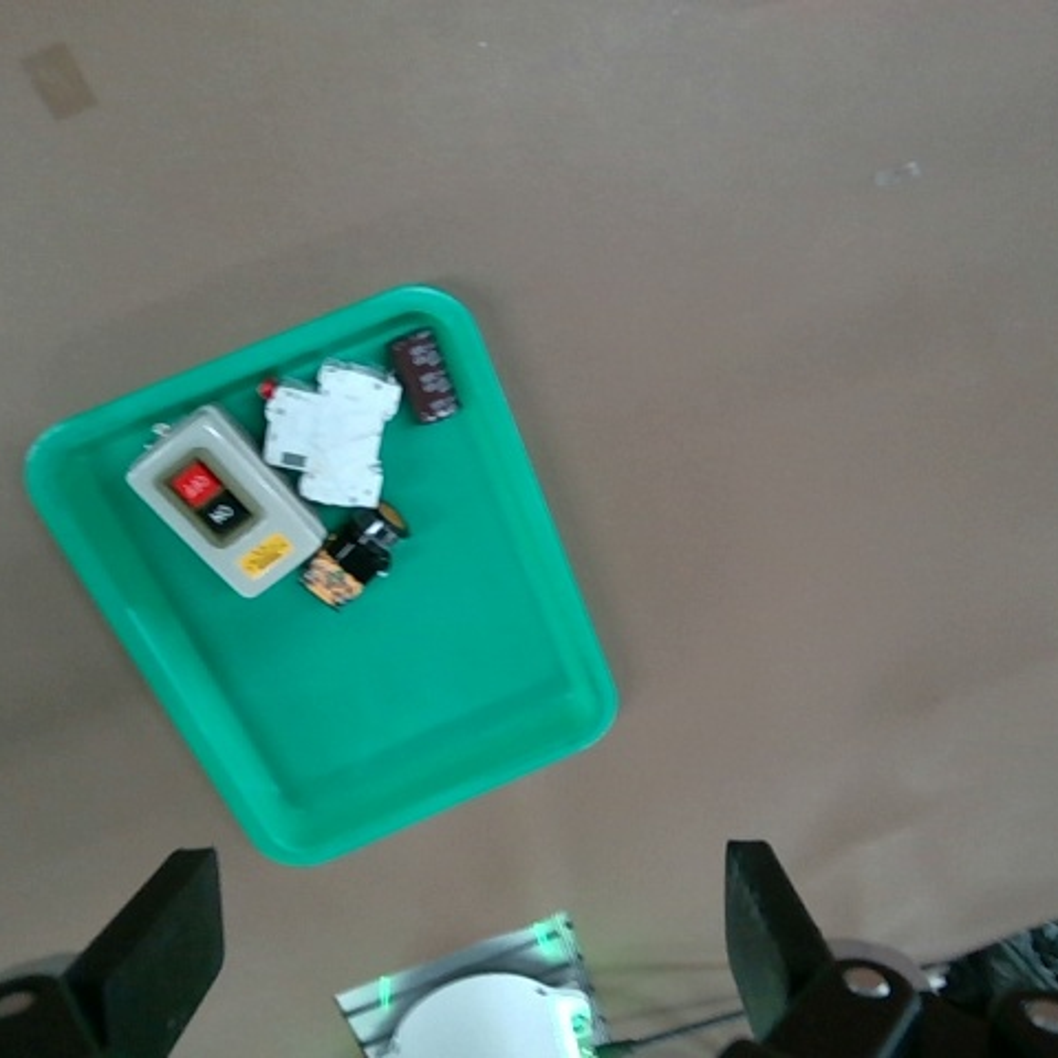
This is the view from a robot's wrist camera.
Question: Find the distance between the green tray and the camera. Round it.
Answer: 58 cm

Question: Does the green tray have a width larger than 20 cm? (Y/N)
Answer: Y

